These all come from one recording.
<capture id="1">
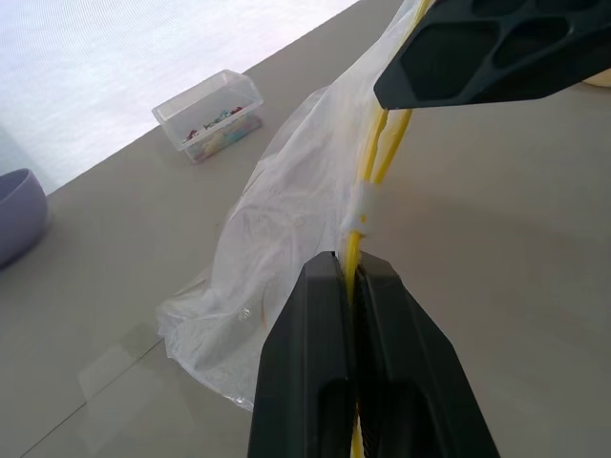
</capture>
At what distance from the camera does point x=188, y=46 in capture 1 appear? 73.0cm.
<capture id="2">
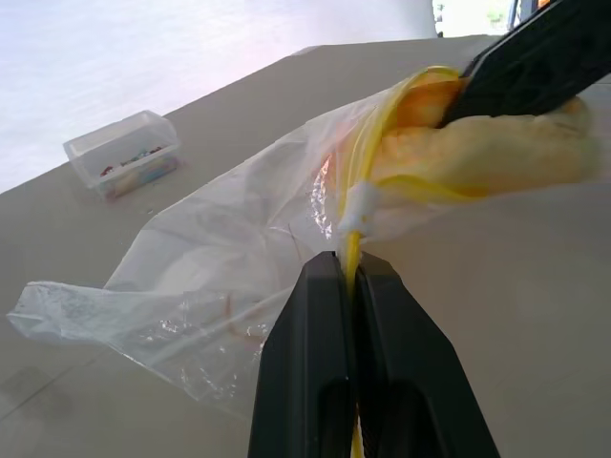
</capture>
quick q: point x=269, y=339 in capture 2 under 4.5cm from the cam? Nope.
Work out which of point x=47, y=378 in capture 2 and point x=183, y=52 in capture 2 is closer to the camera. Point x=47, y=378 in capture 2.
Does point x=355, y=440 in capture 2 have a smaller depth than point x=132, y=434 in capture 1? Yep.
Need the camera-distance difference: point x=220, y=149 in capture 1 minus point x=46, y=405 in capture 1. 19.0cm.
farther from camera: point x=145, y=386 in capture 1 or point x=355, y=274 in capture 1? Point x=145, y=386 in capture 1.
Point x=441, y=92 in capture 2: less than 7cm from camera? Nope.
